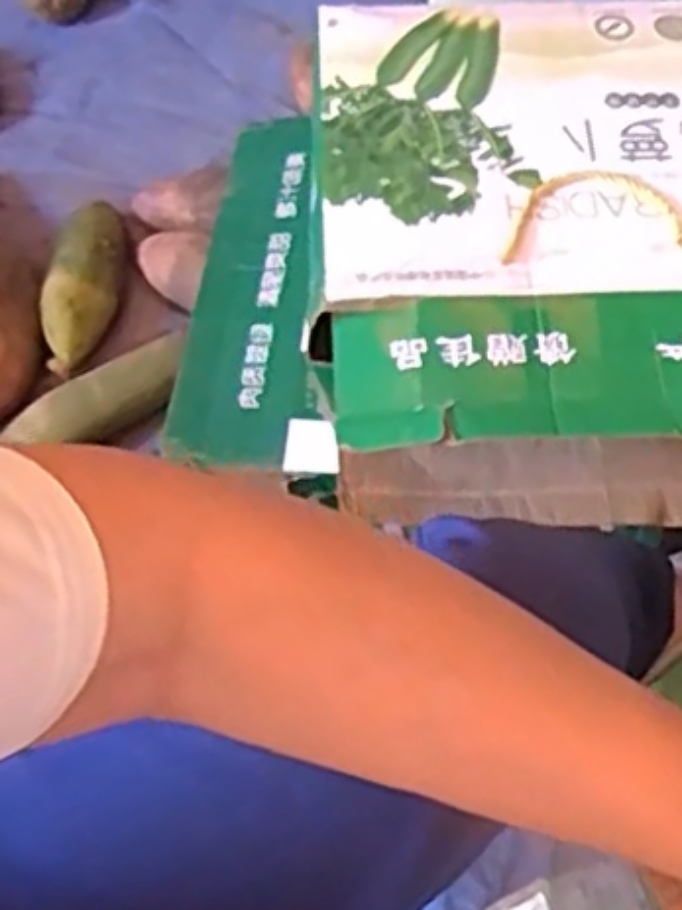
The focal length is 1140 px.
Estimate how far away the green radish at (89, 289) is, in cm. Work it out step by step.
Endpoints: (109, 204), (56, 376)
Actual size ≈ 16.2 cm
Apparent size = √((109 − 56)² + (376 − 204)²) = 180 px
Distance from the camera = focal length × actual size / apparent size = 1140 × 16.2 / 180 = 102.6 cm
